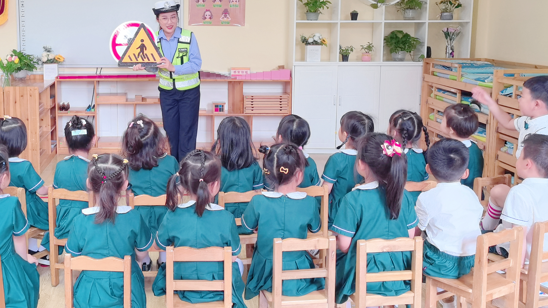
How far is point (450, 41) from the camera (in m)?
6.45
